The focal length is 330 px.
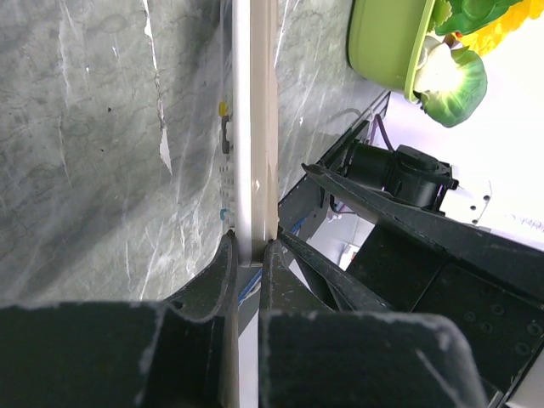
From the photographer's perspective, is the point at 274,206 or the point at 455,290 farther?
the point at 455,290

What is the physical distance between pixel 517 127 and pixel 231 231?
2.318ft

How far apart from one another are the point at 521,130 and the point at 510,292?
627 mm

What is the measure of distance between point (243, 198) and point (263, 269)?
0.127ft

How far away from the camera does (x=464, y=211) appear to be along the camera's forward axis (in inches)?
16.78

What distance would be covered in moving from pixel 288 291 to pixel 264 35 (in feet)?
0.332

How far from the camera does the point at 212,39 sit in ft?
0.565

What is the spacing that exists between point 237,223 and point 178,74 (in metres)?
0.080

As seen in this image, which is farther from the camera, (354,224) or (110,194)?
(354,224)

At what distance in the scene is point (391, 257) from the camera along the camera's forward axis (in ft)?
0.648

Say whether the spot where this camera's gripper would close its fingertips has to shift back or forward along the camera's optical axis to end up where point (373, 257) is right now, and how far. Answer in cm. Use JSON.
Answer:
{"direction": "forward", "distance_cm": 5.5}

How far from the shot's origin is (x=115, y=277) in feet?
0.543

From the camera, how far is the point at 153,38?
0.458ft

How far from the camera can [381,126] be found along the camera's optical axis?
62.2 centimetres

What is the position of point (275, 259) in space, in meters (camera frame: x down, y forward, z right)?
(0.018, 0.113, 0.002)

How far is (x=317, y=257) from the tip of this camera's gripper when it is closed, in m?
0.031

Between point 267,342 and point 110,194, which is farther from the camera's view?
point 110,194

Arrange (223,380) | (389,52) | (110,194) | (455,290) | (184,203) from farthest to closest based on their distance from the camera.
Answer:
(389,52), (184,203), (455,290), (110,194), (223,380)

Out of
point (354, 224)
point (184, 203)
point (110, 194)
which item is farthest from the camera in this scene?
point (354, 224)

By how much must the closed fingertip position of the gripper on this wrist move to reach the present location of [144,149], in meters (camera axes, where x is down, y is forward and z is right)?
(-0.044, 0.006, -0.054)

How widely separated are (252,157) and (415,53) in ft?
0.843

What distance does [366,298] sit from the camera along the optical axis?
15.4cm

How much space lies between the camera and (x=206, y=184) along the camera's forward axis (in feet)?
0.695

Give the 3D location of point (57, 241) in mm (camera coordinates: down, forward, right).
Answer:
(14, 131, -85)

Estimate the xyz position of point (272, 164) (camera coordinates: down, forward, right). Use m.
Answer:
(-0.018, 0.145, 0.001)

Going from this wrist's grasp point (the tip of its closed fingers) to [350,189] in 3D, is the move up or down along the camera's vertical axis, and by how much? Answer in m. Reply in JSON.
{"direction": "up", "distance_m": 0.026}

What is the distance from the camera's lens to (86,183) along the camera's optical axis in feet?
0.439
